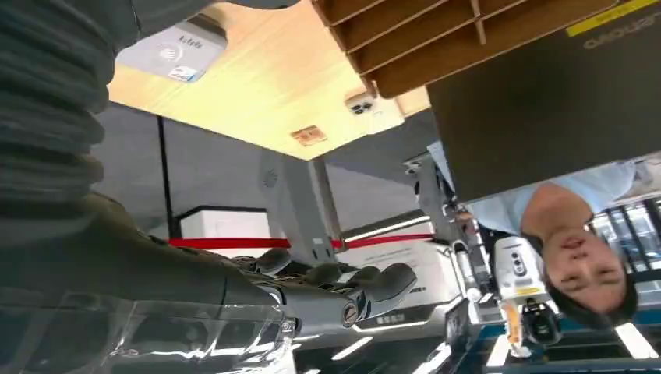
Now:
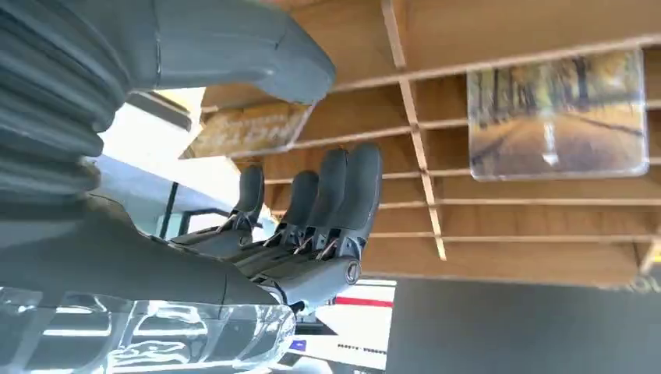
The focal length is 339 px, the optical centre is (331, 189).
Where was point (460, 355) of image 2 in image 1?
[506, 131]
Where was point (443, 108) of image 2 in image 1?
out of view
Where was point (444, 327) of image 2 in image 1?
[487, 118]
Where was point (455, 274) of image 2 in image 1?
[492, 53]
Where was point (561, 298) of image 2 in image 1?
[566, 64]
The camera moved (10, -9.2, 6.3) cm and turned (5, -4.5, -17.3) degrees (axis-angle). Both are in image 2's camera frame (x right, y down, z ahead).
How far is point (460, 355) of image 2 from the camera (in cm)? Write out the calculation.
Same point in image 1: (506, 131)
Lens distortion: small
Corrected for the turn = (506, 131) rotated by (-5, 4.5, 17.3) degrees = (545, 219)
Parallax in y = 219 - 355 = -136 px
Pixels from centre = 219 - 189 = 30 px
Depth = (focal length * move down - pixels from centre * move ahead) / parallax = (339 * (-9.2) - 30 * 6.3) / (-136) = (-3118.8 - 189) / (-136) = -3307.8 / (-136) = 24.3 cm
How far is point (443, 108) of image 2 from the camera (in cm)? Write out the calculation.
Same point in image 1: out of view, so can't triangulate
Estimated depth ≈ 13.7 cm
